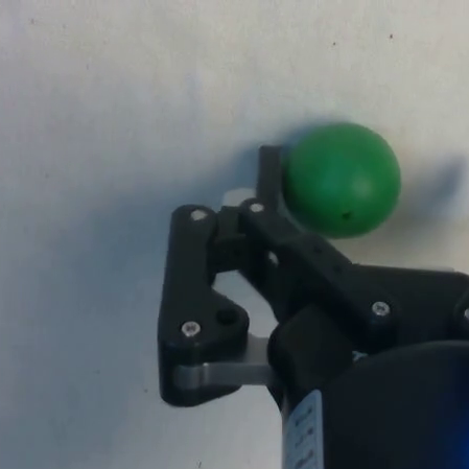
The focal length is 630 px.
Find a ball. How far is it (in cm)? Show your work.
Pixel: (342, 179)
Edges: (339, 122), (344, 237)
Apparent size = √((344 − 339)² + (237 − 122)²) = 115 px
Physical size ≈ 4.2 cm
Distance from the camera = focal length × physical size ÷ apparent size = 630 × 4.2 ÷ 115 = 23.0 cm
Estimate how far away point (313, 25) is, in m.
0.224
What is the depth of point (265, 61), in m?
0.230
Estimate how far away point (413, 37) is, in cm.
22.9
